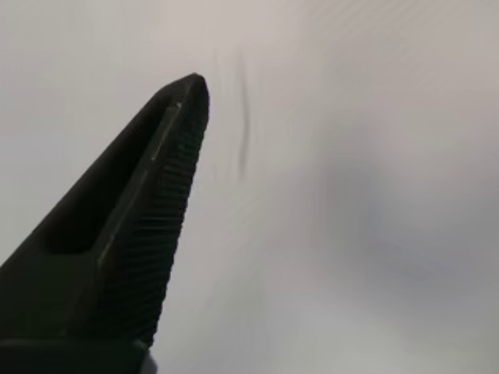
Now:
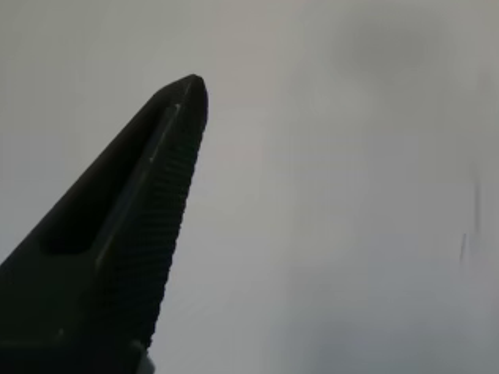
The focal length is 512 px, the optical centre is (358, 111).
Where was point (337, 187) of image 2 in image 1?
[79, 108]
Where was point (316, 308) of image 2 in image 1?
hidden
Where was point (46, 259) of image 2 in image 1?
on the gripper
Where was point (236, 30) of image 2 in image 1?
out of view
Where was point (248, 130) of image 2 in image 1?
out of view
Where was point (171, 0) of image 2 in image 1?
out of view
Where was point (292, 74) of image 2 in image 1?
out of view
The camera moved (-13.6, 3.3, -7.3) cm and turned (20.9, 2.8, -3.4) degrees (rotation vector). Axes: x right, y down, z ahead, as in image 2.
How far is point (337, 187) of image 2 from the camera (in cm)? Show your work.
Same point in image 1: (79, 108)
Lens distortion: small
Without the rotation = (79, 108) rotated by (-20.9, -2.8, 3.4) degrees = (21, 286)
Disparity in x = 21 − 337 = -316 px
Pixels from centre = 21 − 358 = -337 px
Depth = (focal length × move right − pixels from centre × move ahead) / disparity = (512 × (-13.6) − (-337) × (-7.3)) / (-316) = (-6963.2 − 2460.1) / (-316) = -9423.3 / (-316) = 29.8 cm
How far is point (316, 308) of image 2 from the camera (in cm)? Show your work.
Same point in image 1: hidden, so can't triangulate
Estimated depth ≈ 27.6 cm
